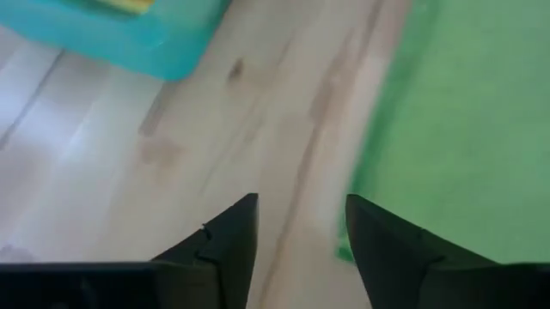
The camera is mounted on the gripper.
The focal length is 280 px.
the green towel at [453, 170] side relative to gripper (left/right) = Right.
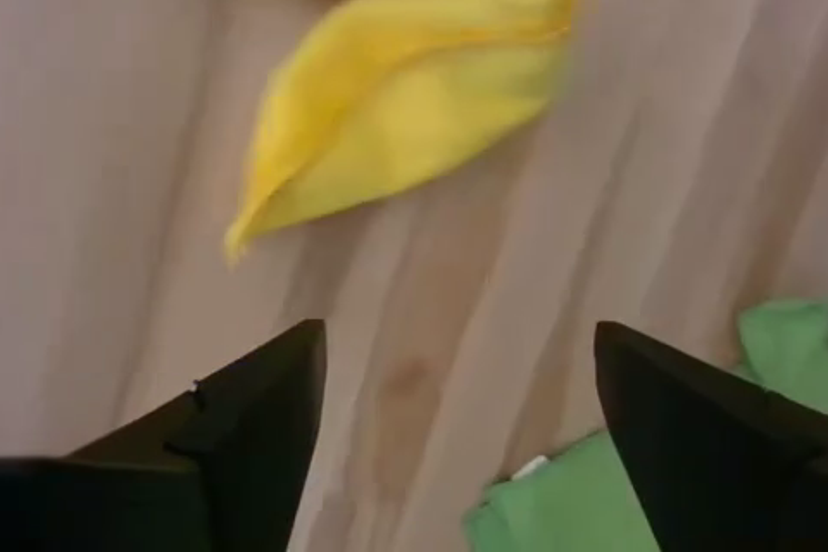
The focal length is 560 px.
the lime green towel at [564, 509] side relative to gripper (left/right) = Right.
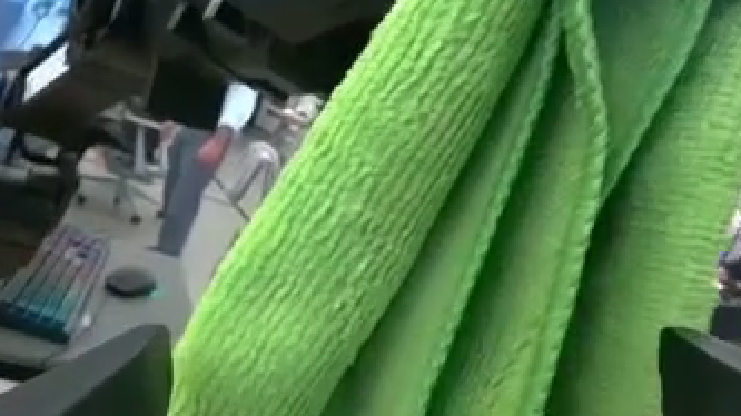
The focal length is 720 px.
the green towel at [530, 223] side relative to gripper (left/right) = Right.
